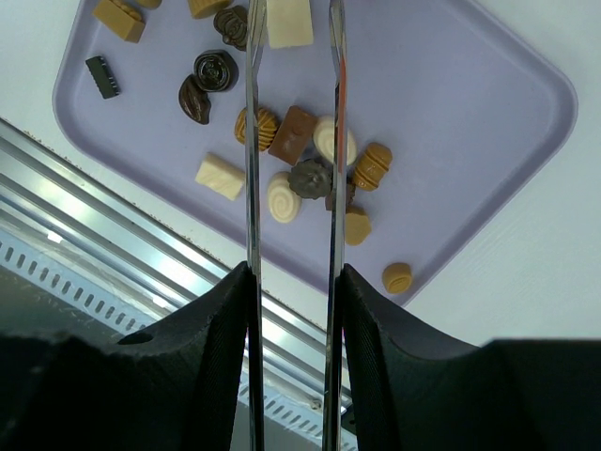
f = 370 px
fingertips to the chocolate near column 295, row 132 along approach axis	12 centimetres
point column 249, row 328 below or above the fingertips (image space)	below
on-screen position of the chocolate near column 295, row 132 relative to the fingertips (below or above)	above
